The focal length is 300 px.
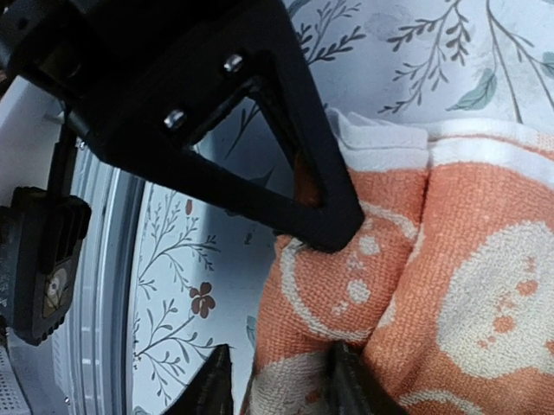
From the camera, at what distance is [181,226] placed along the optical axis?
15.4cm

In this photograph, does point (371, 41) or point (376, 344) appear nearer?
point (376, 344)

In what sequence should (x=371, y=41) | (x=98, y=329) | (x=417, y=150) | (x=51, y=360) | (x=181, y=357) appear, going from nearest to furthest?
(x=417, y=150)
(x=371, y=41)
(x=181, y=357)
(x=98, y=329)
(x=51, y=360)

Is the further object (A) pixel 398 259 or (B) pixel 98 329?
(B) pixel 98 329

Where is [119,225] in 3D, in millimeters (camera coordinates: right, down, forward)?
(-119, 15, 199)

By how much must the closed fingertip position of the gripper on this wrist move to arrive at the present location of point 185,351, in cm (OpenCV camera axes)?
(-5.2, 2.8, 4.9)

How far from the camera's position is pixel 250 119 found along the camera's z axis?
139 mm

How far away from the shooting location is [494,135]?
0.072 metres

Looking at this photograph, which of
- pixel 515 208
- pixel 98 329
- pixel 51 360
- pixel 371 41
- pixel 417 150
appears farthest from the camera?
pixel 51 360

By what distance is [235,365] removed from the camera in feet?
0.412

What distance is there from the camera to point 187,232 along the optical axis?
0.151 meters

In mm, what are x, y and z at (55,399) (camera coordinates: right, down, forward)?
(-287, 251, 247)

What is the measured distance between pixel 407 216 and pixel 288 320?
0.047 metres

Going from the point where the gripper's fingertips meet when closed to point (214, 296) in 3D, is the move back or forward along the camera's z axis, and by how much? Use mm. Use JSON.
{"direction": "forward", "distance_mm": 43}

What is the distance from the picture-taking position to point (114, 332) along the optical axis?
0.195 meters

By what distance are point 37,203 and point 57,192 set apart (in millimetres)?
13

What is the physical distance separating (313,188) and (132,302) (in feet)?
0.499

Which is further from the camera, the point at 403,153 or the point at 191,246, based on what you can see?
the point at 191,246

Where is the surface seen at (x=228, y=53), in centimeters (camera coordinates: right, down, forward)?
(-1.2, -3.7, 6.5)

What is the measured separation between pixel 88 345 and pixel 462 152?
288mm

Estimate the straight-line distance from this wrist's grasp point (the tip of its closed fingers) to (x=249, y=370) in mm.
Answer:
40

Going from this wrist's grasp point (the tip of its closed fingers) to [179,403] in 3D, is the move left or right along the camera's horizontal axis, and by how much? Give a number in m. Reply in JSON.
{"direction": "left", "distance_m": 0.025}

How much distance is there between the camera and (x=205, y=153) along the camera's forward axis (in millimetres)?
152

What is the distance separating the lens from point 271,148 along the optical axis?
13.1 centimetres

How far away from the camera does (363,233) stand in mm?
85
